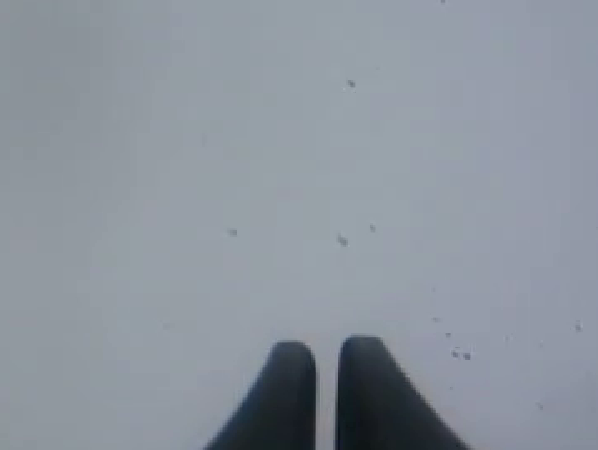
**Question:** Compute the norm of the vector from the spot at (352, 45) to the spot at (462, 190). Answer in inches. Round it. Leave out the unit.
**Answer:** 6

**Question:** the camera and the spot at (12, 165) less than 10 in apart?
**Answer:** No

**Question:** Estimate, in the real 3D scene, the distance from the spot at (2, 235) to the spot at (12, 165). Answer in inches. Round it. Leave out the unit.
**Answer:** 2

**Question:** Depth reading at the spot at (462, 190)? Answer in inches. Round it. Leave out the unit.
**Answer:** 26

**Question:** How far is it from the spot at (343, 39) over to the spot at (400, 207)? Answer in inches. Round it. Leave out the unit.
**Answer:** 6

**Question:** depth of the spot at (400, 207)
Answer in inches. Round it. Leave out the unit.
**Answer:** 26

